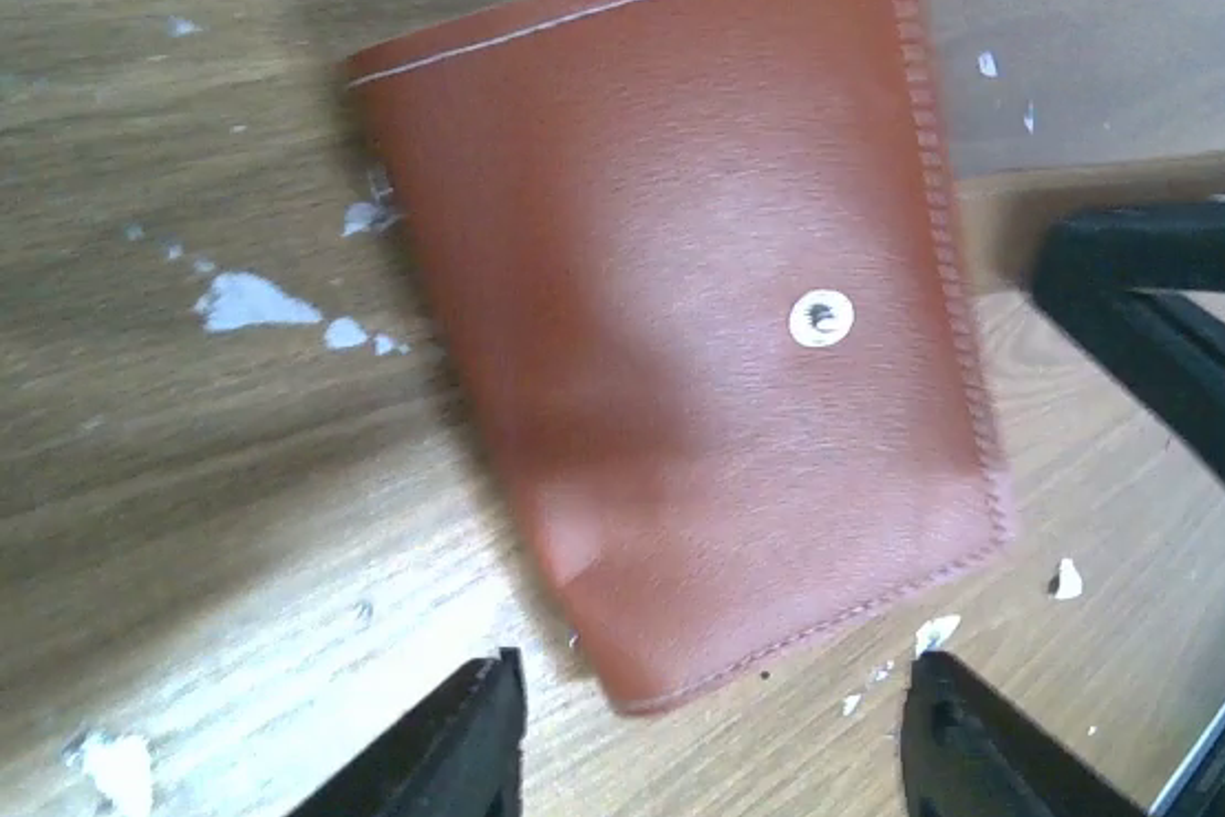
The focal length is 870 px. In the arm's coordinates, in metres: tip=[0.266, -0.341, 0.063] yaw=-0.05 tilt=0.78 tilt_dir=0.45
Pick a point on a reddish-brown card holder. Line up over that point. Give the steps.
Reddish-brown card holder: at (669, 171)
Where the gripper would land: (491, 600)
Gap right in the picture ≈ 0.013 m
Gap up in the picture ≈ 0.062 m
Picture right, in the arm's axes = (cos(yaw), sin(yaw)) = (cos(-0.05), sin(-0.05)) = (0.999, -0.050)
Picture up, in the arm's axes = (-sin(yaw), cos(yaw)) = (0.050, 0.999)
Move = gap right * picture right + gap up * picture up = 0.013 * (0.999, -0.050) + 0.062 * (0.050, 0.999) = (0.016, 0.061) m
Goal = tip + move = (0.266, -0.341) + (0.016, 0.061) = (0.282, -0.280) m
Length of the move = sqrt(0.016^2 + 0.061^2) = 0.063 m
Already lined up (within 0.02 m)? 0.063 >= 0.02, so no
